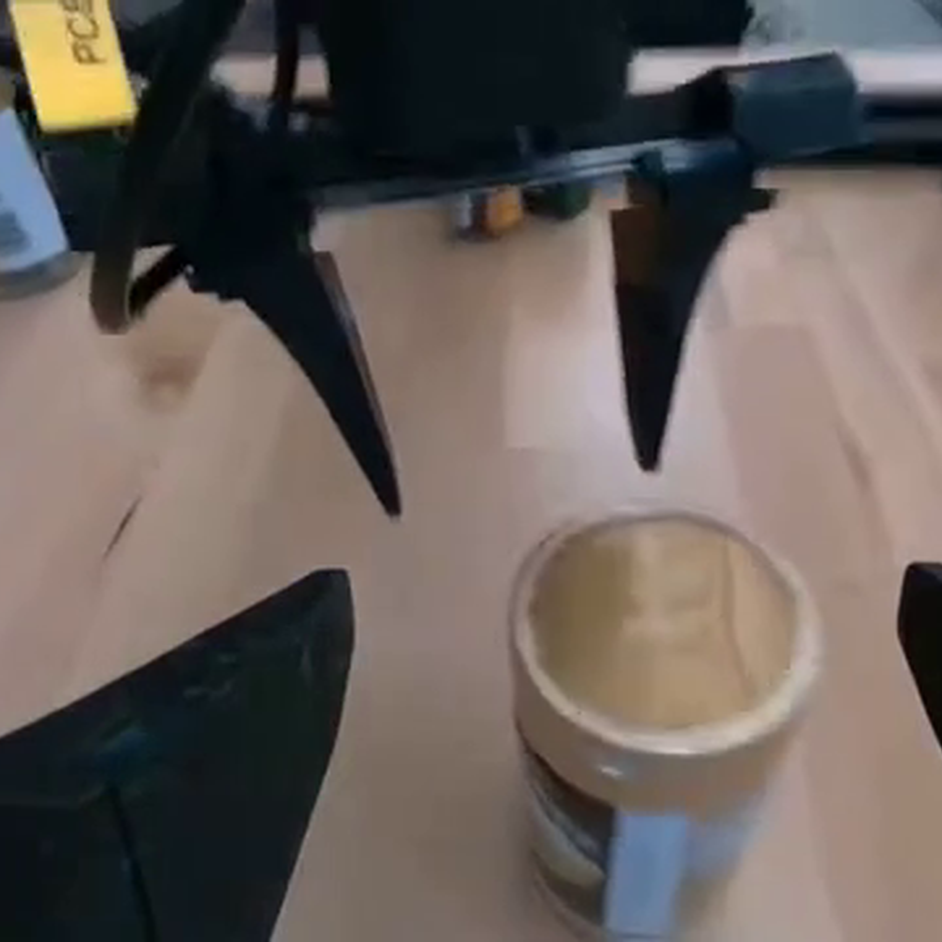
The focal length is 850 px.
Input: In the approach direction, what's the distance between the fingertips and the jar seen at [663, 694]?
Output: Roughly 3.0 centimeters.
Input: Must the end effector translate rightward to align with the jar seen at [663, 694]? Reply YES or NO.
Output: YES.
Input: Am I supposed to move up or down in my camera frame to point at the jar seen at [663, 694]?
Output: Down.
